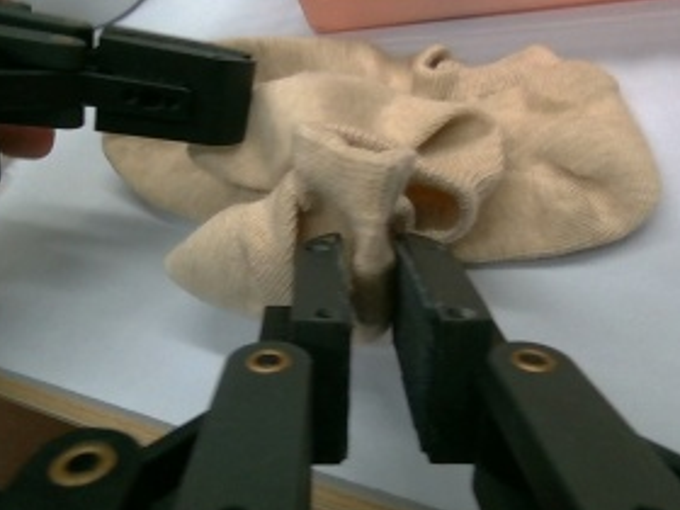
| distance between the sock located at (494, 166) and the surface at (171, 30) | 214 millimetres |
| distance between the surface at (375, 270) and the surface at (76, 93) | 79 millimetres |
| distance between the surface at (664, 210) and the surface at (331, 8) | 142 millimetres |
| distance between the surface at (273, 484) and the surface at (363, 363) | 70 millimetres |
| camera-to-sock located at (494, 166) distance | 114 millimetres |
